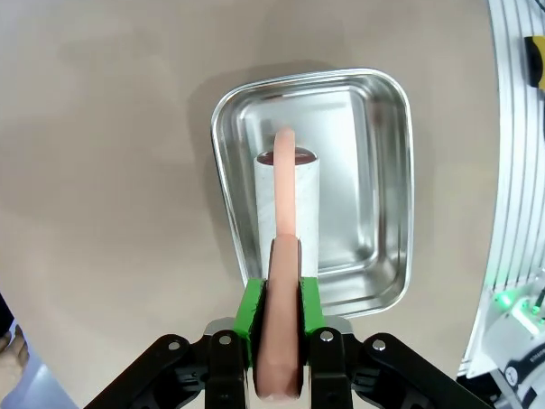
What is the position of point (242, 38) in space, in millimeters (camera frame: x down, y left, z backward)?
(-126, 23, -226)

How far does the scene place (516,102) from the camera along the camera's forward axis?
37.5 centimetres

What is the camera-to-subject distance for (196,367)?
97 mm

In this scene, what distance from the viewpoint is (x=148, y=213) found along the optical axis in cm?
27.5

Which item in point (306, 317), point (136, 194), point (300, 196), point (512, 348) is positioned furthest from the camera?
point (512, 348)

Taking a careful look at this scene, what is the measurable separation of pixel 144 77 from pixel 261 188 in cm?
13.4

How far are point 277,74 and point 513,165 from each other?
0.409m

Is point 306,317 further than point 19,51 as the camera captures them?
No

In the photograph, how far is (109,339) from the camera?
0.331 meters

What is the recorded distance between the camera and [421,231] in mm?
284

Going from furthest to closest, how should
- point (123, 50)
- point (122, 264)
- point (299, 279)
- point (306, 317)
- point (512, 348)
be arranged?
point (512, 348), point (122, 264), point (123, 50), point (299, 279), point (306, 317)

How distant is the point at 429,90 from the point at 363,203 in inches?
4.42

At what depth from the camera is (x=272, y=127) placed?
0.249 meters

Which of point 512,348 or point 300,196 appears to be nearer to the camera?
point 300,196

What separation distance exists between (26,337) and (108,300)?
192 millimetres

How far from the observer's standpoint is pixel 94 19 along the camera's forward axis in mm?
214

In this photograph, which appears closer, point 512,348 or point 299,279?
point 299,279

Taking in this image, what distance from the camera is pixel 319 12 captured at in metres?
0.219

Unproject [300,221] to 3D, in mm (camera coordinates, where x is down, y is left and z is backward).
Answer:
(11, -17, -201)

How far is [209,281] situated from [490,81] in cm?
32.0

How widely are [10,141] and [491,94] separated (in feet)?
1.504

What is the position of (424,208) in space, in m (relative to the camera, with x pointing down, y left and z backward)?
(0.003, -0.138, -0.276)

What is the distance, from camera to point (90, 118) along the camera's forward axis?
0.801 ft
